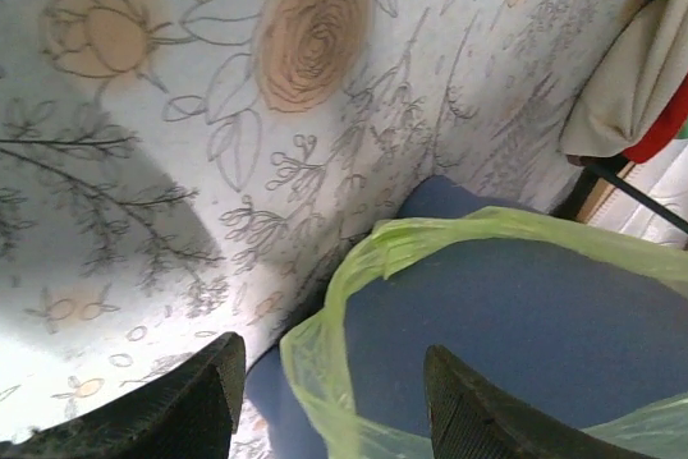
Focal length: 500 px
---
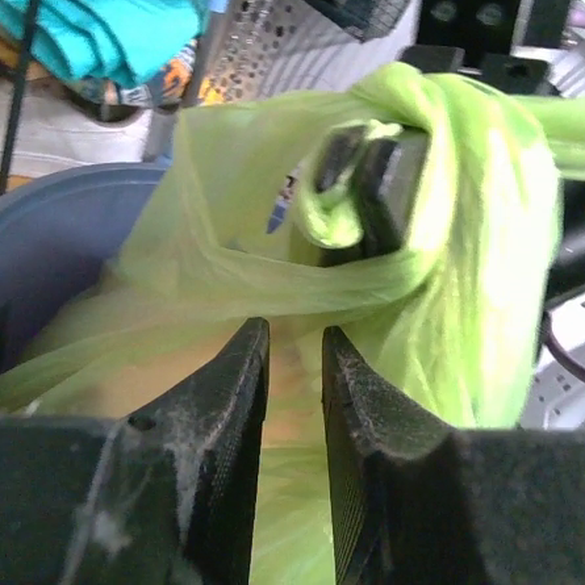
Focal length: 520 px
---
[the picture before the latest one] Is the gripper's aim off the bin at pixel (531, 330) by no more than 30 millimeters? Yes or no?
no
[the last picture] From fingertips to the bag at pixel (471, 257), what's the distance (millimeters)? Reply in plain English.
Straight-line range from the fingertips to the bag at pixel (471, 257): 57 millimeters.
